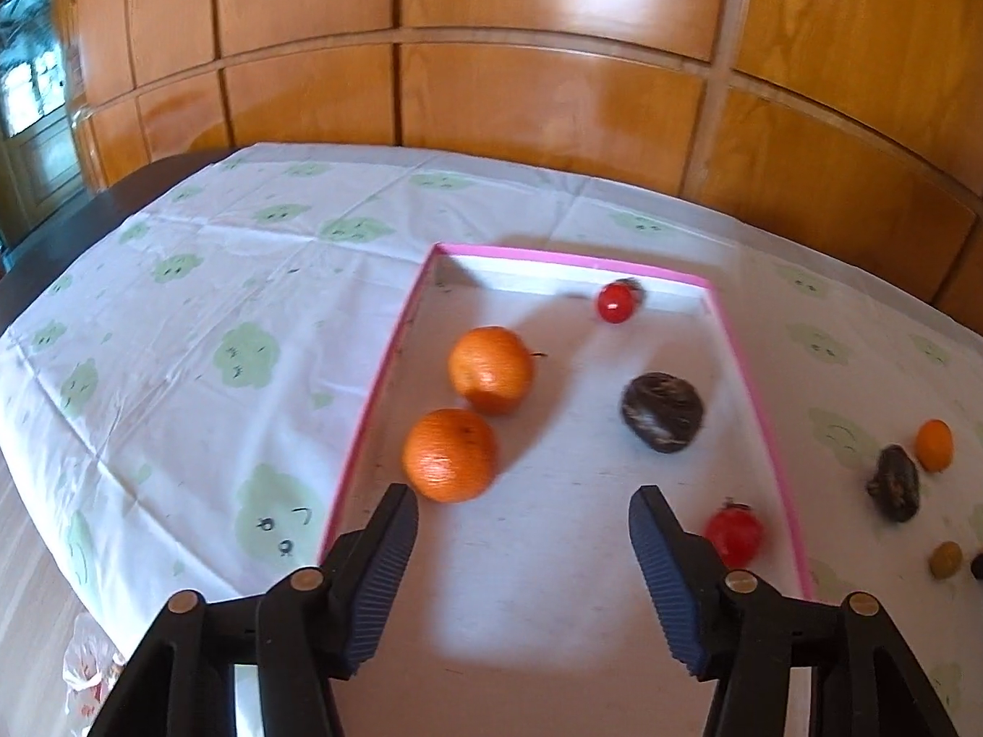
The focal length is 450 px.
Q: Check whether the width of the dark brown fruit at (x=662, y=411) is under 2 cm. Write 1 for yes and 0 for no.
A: 0
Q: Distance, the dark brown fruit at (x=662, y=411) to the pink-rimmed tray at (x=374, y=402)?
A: ~13.1 cm
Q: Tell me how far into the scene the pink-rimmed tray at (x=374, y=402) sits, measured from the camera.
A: ~18.7 cm
